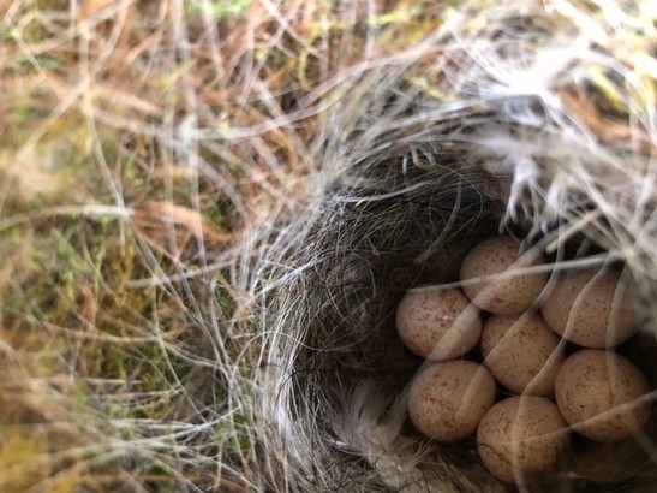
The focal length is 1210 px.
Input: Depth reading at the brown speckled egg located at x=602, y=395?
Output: Somewhere near 17.9 centimetres.
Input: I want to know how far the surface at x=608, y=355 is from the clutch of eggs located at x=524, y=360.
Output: About 1.4 centimetres apart.
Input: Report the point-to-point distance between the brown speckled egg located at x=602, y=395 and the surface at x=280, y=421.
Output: ~4.8 centimetres
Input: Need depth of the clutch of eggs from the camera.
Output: 19.0 centimetres.
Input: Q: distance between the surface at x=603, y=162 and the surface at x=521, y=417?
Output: Best guess: 4.8 centimetres.
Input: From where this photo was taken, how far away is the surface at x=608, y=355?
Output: Its depth is about 18.2 centimetres.
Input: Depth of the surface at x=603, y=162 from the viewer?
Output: I'd say 15.5 centimetres.
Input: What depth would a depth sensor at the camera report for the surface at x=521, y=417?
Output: I'd say 18.5 centimetres.
